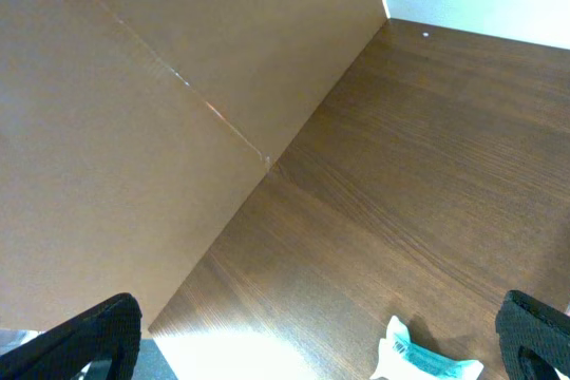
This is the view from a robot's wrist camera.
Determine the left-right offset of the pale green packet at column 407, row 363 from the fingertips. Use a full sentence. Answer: Measured left/right from the fingertips, the pale green packet at column 407, row 363 sits 9.0 centimeters to the right.
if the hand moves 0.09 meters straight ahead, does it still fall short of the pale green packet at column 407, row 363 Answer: Yes
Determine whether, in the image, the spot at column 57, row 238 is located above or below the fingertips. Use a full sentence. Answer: In the image, the spot at column 57, row 238 is above the fingertips.
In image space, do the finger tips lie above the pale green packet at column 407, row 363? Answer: Yes.
